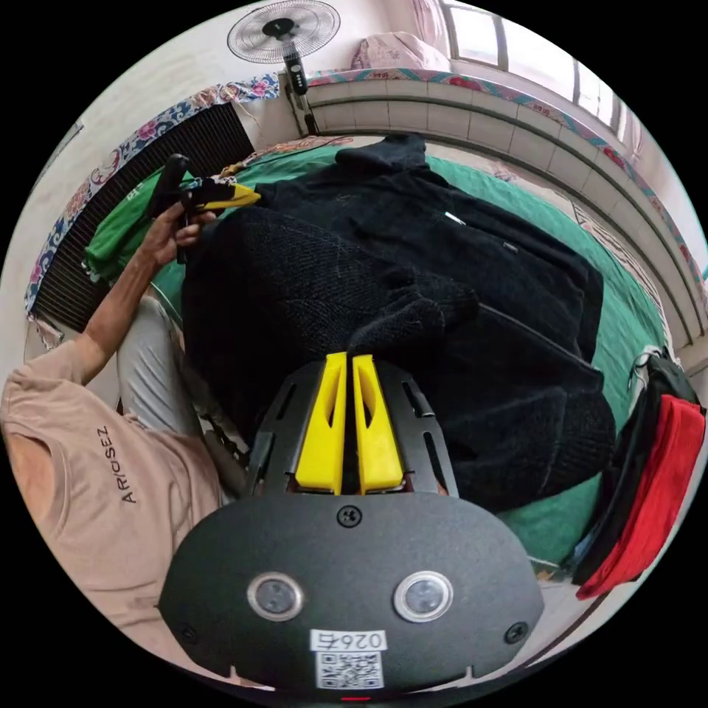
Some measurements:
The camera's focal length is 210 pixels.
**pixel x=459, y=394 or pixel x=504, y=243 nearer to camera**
pixel x=459, y=394

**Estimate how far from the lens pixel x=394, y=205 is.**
~430 millimetres

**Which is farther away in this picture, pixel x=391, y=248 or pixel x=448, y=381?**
pixel x=391, y=248

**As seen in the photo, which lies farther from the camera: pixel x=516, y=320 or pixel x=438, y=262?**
pixel x=438, y=262

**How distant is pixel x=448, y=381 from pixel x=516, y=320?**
~175 millimetres

